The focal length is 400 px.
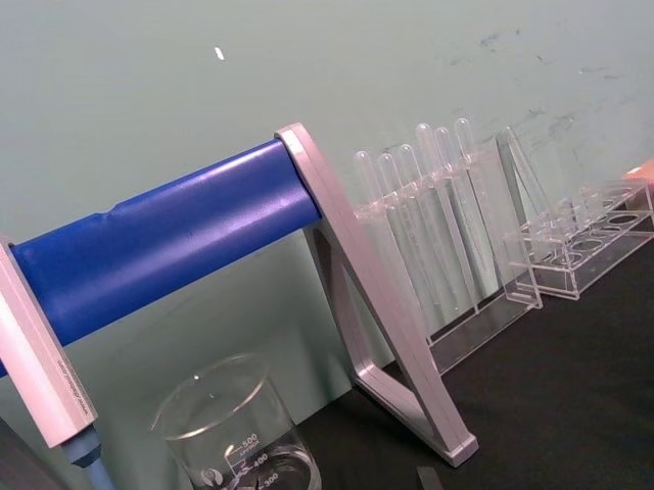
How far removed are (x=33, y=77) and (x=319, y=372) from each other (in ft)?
1.230

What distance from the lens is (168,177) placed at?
0.363 metres

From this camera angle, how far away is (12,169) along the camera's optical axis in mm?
315

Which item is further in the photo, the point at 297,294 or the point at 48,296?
the point at 297,294

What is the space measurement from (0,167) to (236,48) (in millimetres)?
212

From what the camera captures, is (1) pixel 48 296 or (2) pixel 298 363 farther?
(2) pixel 298 363

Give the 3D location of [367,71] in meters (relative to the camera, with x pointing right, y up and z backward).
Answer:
(0.039, 0.168, -0.404)

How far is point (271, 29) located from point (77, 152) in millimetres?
197

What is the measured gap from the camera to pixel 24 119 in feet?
1.010

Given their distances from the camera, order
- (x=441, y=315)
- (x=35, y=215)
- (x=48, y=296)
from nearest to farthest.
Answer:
(x=48, y=296)
(x=35, y=215)
(x=441, y=315)

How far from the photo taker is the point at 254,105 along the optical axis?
14.74 inches

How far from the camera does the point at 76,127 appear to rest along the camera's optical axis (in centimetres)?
32.4

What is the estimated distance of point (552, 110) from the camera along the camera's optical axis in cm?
51.0

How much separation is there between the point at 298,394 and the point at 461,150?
320mm

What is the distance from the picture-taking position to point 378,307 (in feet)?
1.051

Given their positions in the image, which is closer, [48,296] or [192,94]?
[48,296]

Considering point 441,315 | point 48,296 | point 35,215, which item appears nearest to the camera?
point 48,296

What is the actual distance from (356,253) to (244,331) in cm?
16.6

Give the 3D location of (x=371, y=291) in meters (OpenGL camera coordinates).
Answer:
(0.034, -0.042, -0.319)

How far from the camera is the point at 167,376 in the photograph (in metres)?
0.392

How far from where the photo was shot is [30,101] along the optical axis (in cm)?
30.6

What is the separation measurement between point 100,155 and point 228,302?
0.173 m

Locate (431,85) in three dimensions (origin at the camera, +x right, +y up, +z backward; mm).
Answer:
(111, 166, -434)
